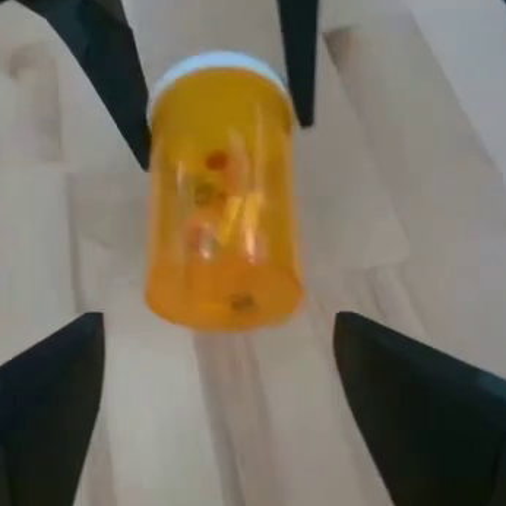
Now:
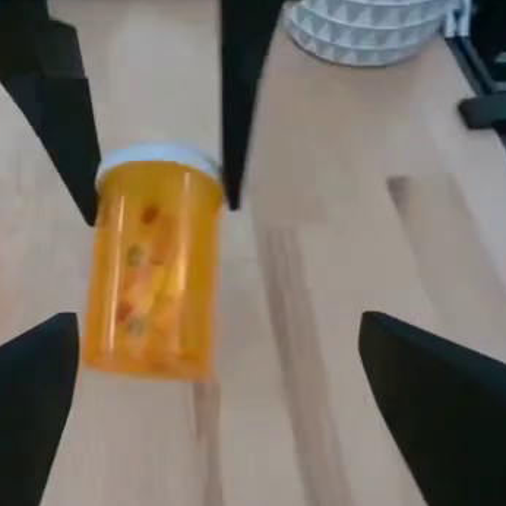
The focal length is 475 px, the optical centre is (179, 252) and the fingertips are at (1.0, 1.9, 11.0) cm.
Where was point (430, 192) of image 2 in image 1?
[382, 40]
